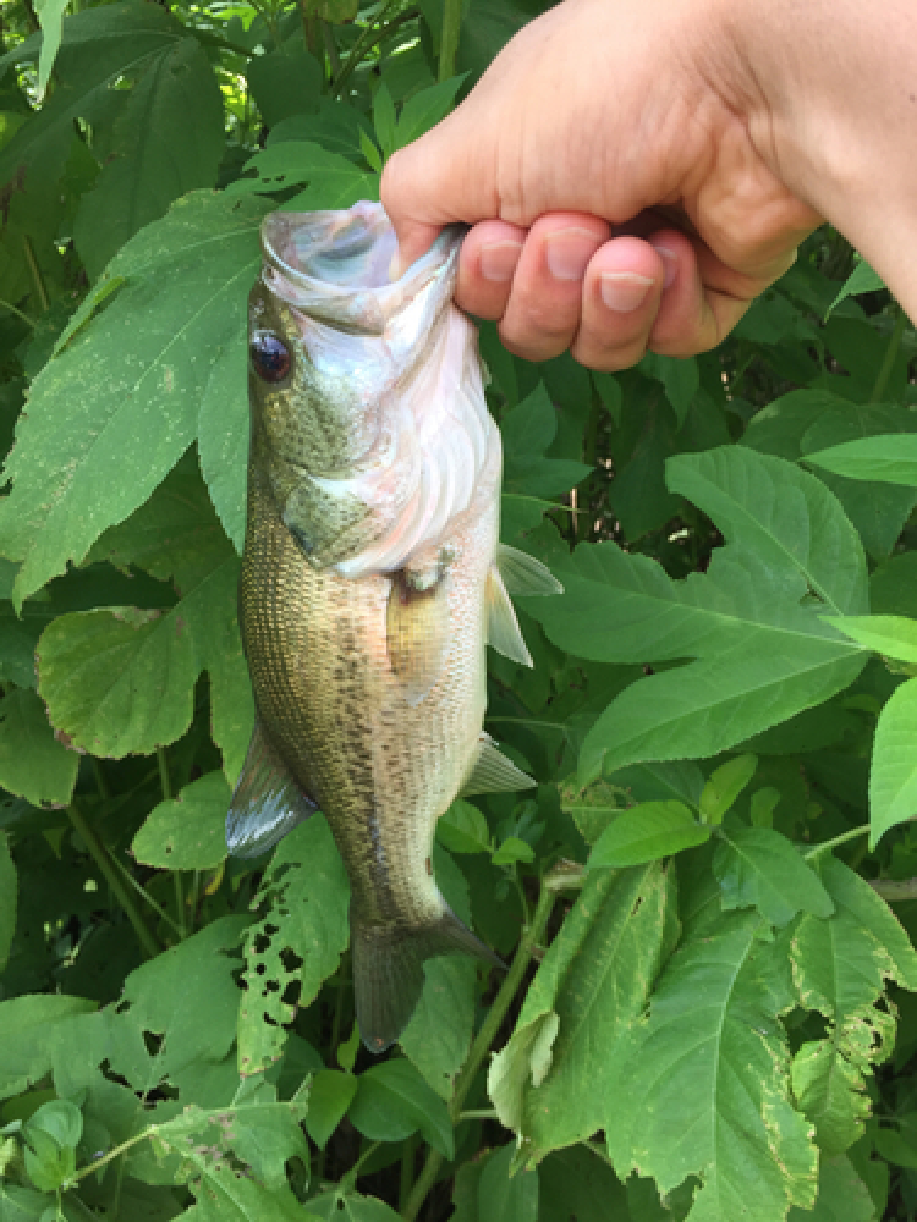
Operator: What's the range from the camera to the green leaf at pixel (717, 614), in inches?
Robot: Close to 22.1 in.
